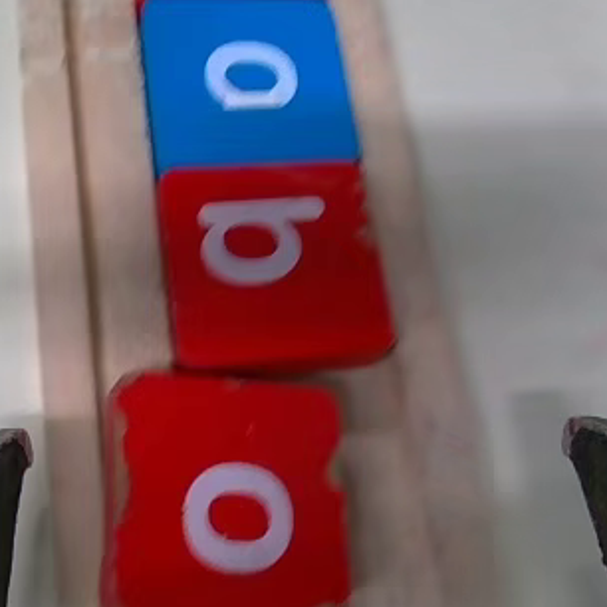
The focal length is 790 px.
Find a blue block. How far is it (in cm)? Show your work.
Pixel: (264, 120)
Endpoints: (147, 85), (345, 70)
Apparent span = √((345 − 147)² + (85 − 70)²) = 199 px
Actual span ≈ 3.1 cm
Distance = focal length × actual span / apparent span = 790 × 3.1 / 199 = 12.3 cm
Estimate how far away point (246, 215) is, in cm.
11.3
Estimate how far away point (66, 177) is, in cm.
12.2
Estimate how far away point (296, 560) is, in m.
0.10
